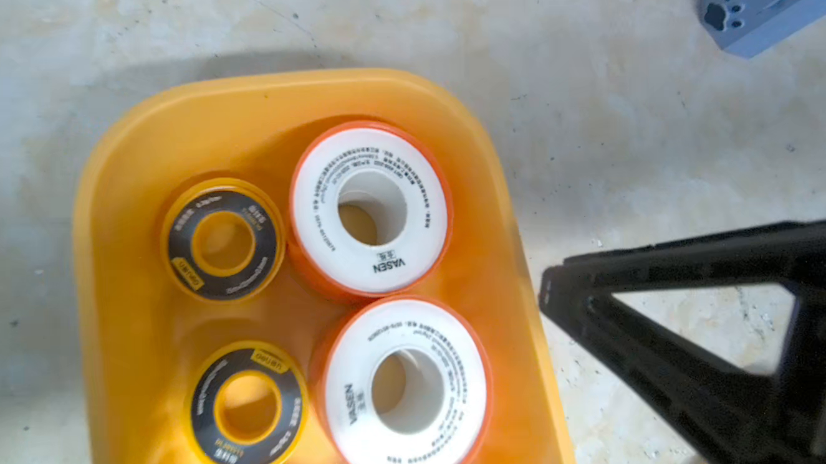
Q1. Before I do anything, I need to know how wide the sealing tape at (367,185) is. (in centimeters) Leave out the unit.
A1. 6.8

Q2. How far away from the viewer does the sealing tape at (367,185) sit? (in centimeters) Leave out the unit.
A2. 18.5

